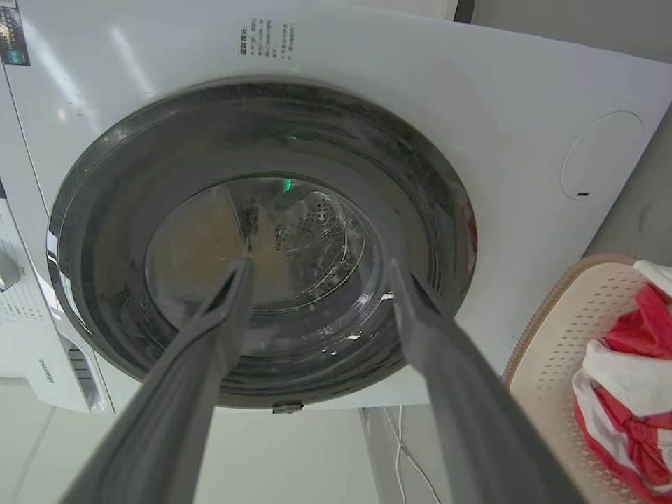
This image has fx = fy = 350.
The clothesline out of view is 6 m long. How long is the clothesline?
The clothesline is 6 m long.
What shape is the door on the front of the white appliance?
The door is round.
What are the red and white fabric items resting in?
The red and white fabric items are in a light-coloured basket with small holes.
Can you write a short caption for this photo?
A gripper faces a front-loading washing machine beside a basket of laundry.
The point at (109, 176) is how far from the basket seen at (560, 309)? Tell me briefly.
Around 509 mm.
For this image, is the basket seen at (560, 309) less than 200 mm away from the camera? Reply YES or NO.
NO.
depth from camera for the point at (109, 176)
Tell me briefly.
Somewhere near 295 mm.
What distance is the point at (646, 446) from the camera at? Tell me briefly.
412 mm.
